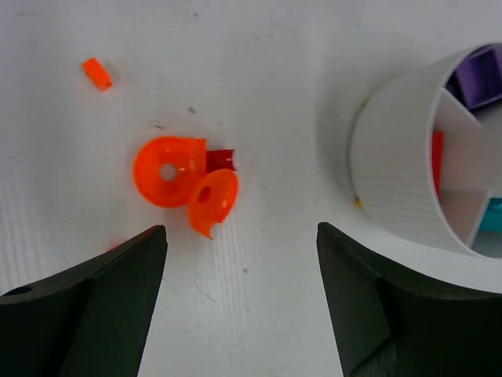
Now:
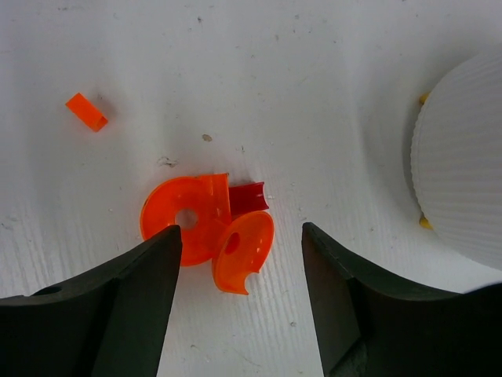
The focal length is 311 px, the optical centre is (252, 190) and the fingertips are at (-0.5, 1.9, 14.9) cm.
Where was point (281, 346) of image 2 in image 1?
[234, 288]
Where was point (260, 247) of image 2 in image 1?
[225, 203]
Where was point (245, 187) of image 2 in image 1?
[219, 151]
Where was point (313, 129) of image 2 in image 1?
[277, 116]
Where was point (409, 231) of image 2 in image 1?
[346, 208]
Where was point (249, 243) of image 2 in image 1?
[217, 198]
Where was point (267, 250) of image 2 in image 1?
[230, 207]
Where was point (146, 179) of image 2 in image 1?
[139, 136]
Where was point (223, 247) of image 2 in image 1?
[197, 196]
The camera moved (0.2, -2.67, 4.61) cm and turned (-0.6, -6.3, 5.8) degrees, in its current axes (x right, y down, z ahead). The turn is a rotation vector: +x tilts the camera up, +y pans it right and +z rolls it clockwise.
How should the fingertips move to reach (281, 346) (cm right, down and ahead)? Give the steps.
In image 1: (234, 288)
Lens distortion: small
With the camera's turn undone = (234, 288) rotated by (0.6, 6.3, -5.8) degrees = (278, 284)
Disparity in y = 284 - 346 = -62 px
Pixels from centre = 284 - 190 = 94 px
Depth = (focal length * move down - pixels from centre * move ahead) / disparity = (311 * (-2.67) - 94 * 4.61) / (-62) = (-830.37 - 433.34) / (-62) = -1263.71 / (-62) = 20.4 cm
Right of the camera = (x - centre x) * depth / focal length = (281 - 252) * 20.4 / 311 = 1.9 cm
Down from the camera = (y - centre y) * depth / focal length = (346 - 190) * 20.4 / 311 = 10.2 cm
Offset = (right, down, depth) - fingertips = (1.9, 10.2, 20.4) - (-0.5, 1.9, 14.9) = (2.4, 8.3, 5.5) cm
If I closed now, would that point be between the fingertips? no
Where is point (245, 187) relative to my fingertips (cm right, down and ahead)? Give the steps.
In image 1: (219, 151)
Lens distortion: small
With the camera's turn undone = (219, 151) rotated by (0.6, 6.3, -5.8) degrees = (249, 150)
Disparity in y = 150 - 187 = -37 px
Pixels from centre = 150 - 190 = -40 px
Depth = (focal length * move down - pixels from centre * move ahead) / disparity = (311 * (-2.67) - (-40) * 4.61) / (-37) = (-830.37 - (-184.4)) / (-37) = -645.97 / (-37) = 17.5 cm
Right of the camera = (x - centre x) * depth / focal length = (245 - 252) * 17.5 / 311 = -0.4 cm
Down from the camera = (y - centre y) * depth / focal length = (187 - 190) * 17.5 / 311 = -0.2 cm
Offset = (right, down, depth) - fingertips = (-0.4, -0.2, 17.5) - (-0.5, 1.9, 14.9) = (0.1, -2.1, 2.6) cm
If I closed now, would that point be between the fingertips? no
